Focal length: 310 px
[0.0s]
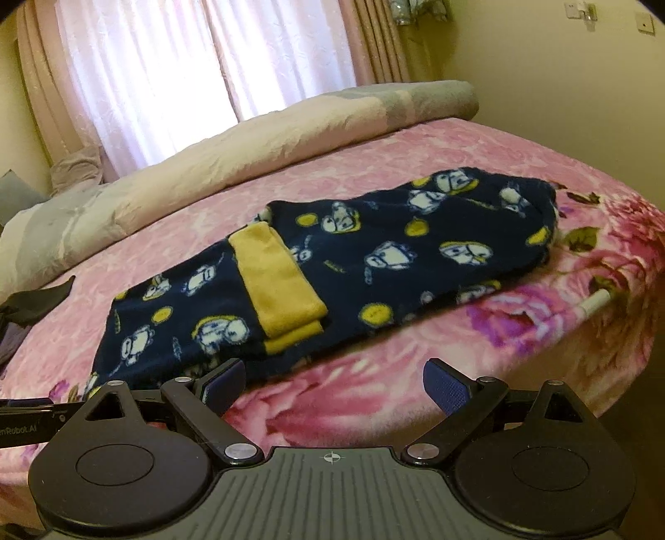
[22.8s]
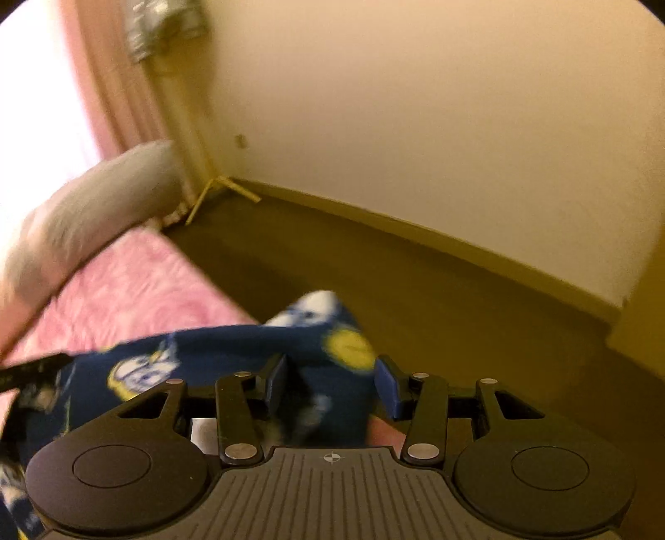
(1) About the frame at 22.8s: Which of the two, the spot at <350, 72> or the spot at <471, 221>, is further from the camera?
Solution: It's the spot at <471, 221>.
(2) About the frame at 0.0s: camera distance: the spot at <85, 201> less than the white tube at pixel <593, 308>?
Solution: No.
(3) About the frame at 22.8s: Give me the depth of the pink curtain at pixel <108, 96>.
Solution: Somewhere near 104.1 cm.
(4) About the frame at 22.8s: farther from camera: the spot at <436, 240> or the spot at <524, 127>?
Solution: the spot at <436, 240>
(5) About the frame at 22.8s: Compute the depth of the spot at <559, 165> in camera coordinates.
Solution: Somewhere near 65.3 cm.
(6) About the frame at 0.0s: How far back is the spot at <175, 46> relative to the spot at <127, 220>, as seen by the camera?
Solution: It's 52.9 cm farther away.
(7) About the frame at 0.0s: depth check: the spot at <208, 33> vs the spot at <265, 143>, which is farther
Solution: The spot at <208, 33> is further.
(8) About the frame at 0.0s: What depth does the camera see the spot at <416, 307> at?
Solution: The depth is 27.5 cm.
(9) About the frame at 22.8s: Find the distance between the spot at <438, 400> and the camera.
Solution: The depth is 7.8 cm.
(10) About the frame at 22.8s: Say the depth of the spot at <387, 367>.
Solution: It's roughly 10.9 cm from the lens.
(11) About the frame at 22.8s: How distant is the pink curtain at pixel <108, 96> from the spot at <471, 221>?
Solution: roughly 178.3 cm
